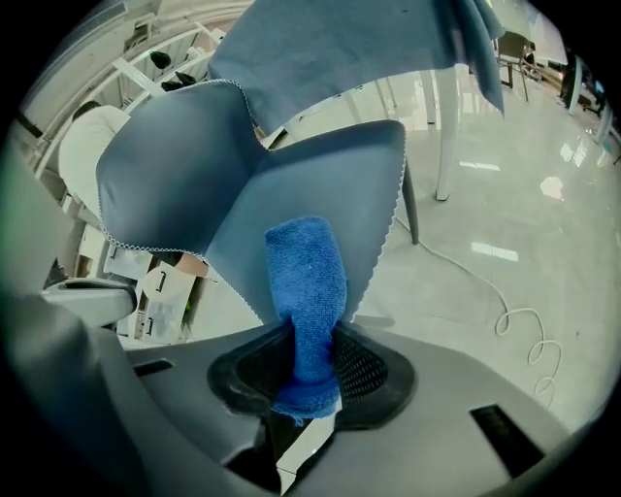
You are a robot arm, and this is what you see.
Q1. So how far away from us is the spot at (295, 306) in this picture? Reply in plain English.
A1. In this image, the depth of the spot at (295, 306) is roughly 9.8 centimetres.

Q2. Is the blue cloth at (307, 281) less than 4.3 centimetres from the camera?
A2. no

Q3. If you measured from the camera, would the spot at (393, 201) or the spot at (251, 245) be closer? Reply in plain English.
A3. Of the spot at (393, 201) and the spot at (251, 245), nearest the camera position is the spot at (393, 201).

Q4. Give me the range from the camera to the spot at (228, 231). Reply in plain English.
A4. The distance between the lens and the spot at (228, 231) is 30.7 centimetres.

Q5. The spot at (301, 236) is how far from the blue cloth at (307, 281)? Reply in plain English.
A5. distance from the blue cloth at (307, 281) to the spot at (301, 236) is roughly 3.8 centimetres

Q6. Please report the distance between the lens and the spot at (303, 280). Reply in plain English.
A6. The spot at (303, 280) sits 10.5 centimetres from the camera.

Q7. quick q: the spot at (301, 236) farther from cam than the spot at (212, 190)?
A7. no

